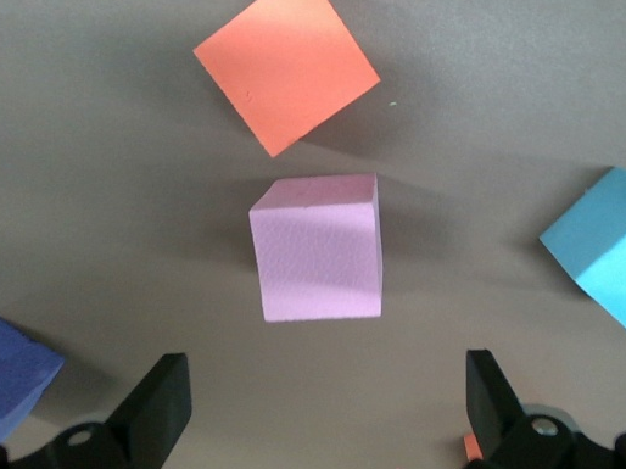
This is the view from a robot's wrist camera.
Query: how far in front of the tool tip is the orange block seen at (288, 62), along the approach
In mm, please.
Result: 55
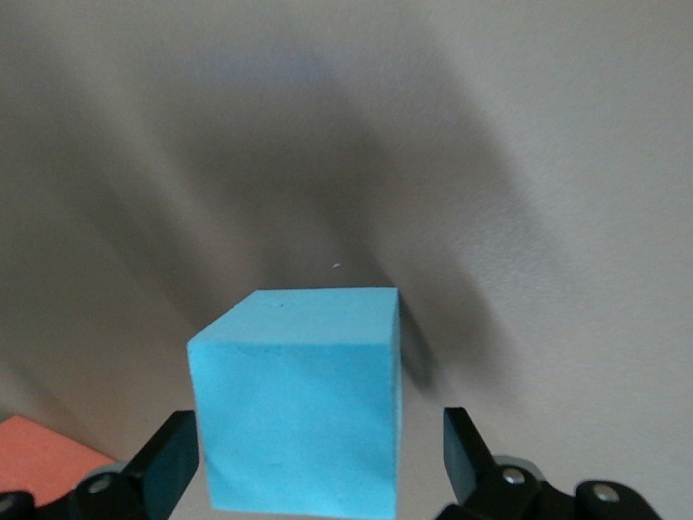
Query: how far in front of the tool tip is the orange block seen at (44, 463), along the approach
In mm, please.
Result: 31
